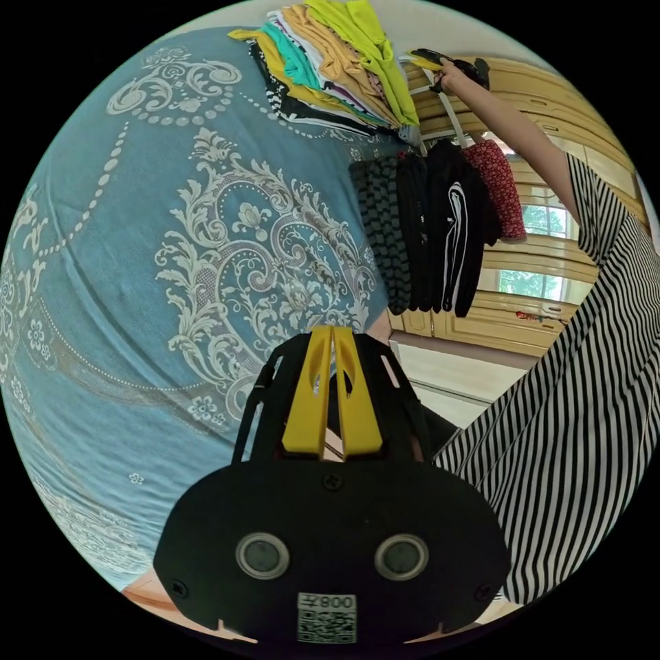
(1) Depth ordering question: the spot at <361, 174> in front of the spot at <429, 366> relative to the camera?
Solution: Yes.
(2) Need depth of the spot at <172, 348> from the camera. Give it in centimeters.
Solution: About 29.5cm.
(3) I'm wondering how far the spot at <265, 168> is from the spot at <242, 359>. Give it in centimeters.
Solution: About 45.5cm.
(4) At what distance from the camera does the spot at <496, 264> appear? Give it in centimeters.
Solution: About 138.1cm.
